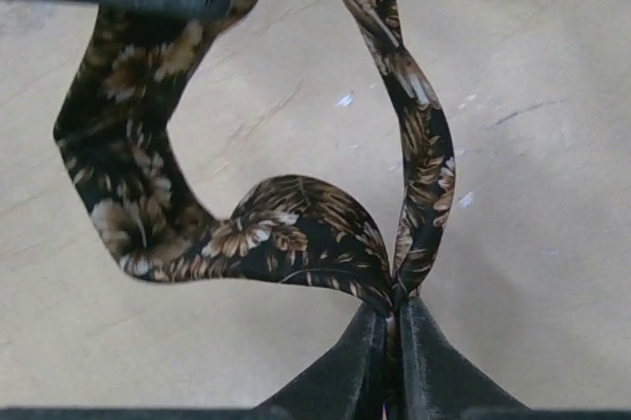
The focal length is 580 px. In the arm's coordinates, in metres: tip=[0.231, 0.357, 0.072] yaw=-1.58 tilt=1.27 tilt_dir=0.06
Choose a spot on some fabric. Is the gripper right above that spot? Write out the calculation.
Fabric: pixel (299, 234)
Spot straight below the gripper: (392, 308)
Offset right in the image ~ -0.017 m
Offset up in the image ~ 0.014 m
Image right, in the arm's axes = (cos(yaw), sin(yaw)) = (cos(-1.58), sin(-1.58)) = (-0.009, -1.000)
Image up, in the arm's axes = (-sin(yaw), cos(yaw)) = (1.000, -0.009)
Move = offset right * image right + offset up * image up = -0.017 * (-0.009, -1.000) + 0.014 * (1.000, -0.009) = (0.014, 0.017) m
New position = tip + move = (0.231, 0.357) + (0.014, 0.017) = (0.245, 0.374) m
Length of the move = sqrt(0.014**2 + 0.017**2) = 0.022 m
Lined up (within 0.02 m)? 0.022 >= 0.02, so no
